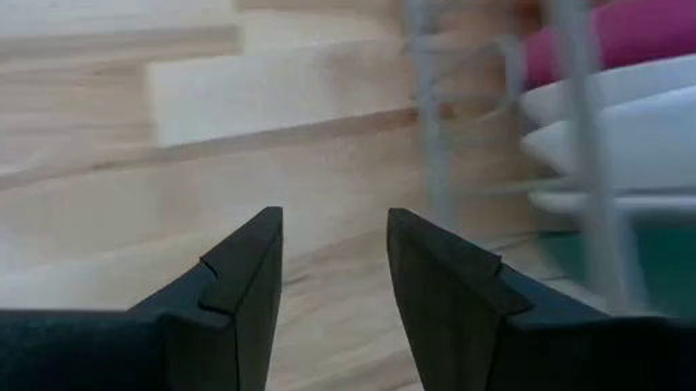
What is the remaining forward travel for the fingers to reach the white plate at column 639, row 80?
It's 63 mm.

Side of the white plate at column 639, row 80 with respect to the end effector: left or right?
From what I can see, right.

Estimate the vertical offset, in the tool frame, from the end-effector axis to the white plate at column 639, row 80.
It's 26 mm up.

